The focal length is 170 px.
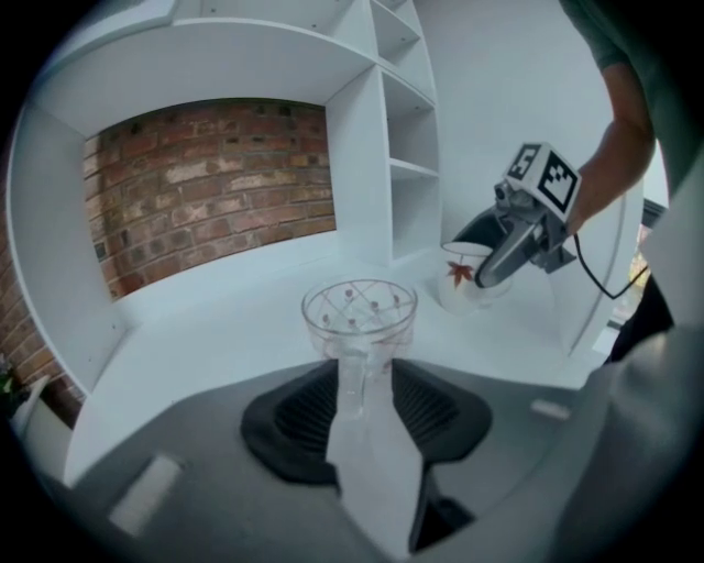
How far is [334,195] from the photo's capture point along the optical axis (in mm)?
502

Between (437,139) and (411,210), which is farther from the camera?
(411,210)

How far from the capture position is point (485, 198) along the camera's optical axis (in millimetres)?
644

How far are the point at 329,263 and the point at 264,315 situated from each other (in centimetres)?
26.5

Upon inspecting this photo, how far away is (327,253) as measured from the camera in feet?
1.822

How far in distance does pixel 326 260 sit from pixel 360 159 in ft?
1.018

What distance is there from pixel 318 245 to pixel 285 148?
0.346 metres

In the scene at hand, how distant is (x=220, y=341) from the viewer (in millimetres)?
206

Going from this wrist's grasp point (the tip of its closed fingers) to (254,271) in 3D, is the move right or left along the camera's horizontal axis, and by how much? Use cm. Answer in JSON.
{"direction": "left", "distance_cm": 29.9}

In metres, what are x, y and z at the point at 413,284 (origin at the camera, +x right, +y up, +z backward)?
(0.113, -0.013, -0.341)

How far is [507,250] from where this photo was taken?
0.466ft

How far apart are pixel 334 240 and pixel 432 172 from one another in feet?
1.295

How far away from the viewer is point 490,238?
21.9 centimetres

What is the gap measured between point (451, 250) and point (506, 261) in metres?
0.093

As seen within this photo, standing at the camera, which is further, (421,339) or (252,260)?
(252,260)

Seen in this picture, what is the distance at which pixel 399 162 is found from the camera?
34.5 cm

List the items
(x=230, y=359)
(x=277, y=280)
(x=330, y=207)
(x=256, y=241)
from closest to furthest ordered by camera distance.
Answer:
(x=230, y=359) → (x=277, y=280) → (x=256, y=241) → (x=330, y=207)

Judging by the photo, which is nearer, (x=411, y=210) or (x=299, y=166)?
(x=299, y=166)

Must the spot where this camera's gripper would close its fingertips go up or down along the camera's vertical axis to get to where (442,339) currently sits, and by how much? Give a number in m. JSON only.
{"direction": "down", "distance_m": 0.026}

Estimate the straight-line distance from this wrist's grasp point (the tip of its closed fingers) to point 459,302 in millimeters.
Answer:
166

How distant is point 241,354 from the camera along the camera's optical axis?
0.185 meters

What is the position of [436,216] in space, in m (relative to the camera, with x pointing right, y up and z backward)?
(0.277, 0.225, -0.549)

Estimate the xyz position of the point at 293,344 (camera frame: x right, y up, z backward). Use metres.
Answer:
(-0.088, -0.089, -0.205)

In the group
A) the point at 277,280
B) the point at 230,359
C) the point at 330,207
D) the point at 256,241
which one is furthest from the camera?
the point at 330,207

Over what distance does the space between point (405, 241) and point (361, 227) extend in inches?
10.98

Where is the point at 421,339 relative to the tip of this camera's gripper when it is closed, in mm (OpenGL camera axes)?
(73, -26, -90)

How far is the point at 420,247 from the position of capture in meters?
0.552
